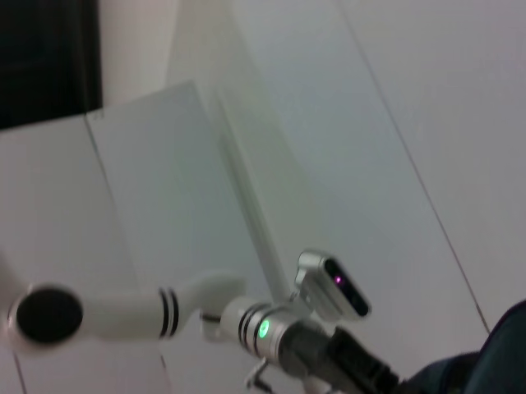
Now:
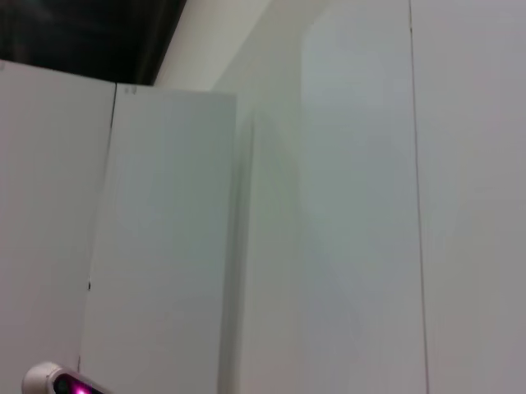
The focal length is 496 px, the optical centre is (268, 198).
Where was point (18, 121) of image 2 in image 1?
[17, 183]
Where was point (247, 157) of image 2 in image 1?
[226, 131]
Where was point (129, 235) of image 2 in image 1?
[156, 239]
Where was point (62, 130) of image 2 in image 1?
[57, 175]
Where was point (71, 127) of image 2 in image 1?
[64, 169]
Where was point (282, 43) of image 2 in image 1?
[214, 20]
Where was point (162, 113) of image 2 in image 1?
[135, 124]
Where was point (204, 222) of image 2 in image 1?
[213, 202]
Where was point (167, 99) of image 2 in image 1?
[134, 110]
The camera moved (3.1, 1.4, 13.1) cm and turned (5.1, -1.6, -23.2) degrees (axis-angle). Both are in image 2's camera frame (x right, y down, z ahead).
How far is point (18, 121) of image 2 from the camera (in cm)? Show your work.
In image 1: (17, 183)
Lens distortion: small
Corrected for the turn = (17, 183) rotated by (-5.1, 1.6, 23.2) degrees = (52, 133)
Parallax in x = 52 - 18 = 34 px
Pixels from centre = 52 - 268 = -216 px
Depth = (focal length · move right - pixels from centre · move ahead) / parallax = (496 · 3.1 - (-216) · 13.1) / 34 = (1537.6 - (-2829.6)) / 34 = 4367.2 / 34 = 128.4 cm
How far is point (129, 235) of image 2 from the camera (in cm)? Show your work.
In image 1: (156, 239)
Lens distortion: small
Corrected for the turn = (156, 239) rotated by (-5.1, 1.6, 23.2) degrees = (153, 237)
Parallax in x = 153 - 129 = 24 px
Pixels from centre = 153 - 268 = -115 px
Depth = (focal length · move right - pixels from centre · move ahead) / parallax = (496 · 3.1 - (-115) · 13.1) / 24 = (1537.6 - (-1506.5)) / 24 = 3044.1 / 24 = 126.8 cm
